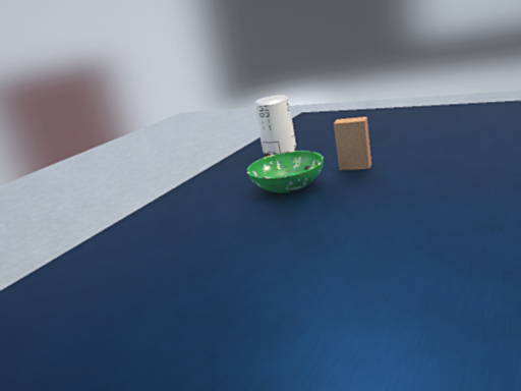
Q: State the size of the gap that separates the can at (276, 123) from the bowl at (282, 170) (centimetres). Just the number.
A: 4.8
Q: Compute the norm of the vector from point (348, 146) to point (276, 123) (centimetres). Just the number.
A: 15.5
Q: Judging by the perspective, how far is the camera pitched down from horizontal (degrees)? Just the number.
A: 21
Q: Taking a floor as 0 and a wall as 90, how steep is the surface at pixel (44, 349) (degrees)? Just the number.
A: 0
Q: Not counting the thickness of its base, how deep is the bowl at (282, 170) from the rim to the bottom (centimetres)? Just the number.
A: 3.3
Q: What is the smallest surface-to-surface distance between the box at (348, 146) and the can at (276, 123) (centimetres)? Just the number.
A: 11.4
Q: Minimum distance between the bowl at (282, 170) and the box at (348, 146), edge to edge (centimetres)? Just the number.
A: 3.0
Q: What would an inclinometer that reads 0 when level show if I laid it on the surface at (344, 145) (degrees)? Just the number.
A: 90
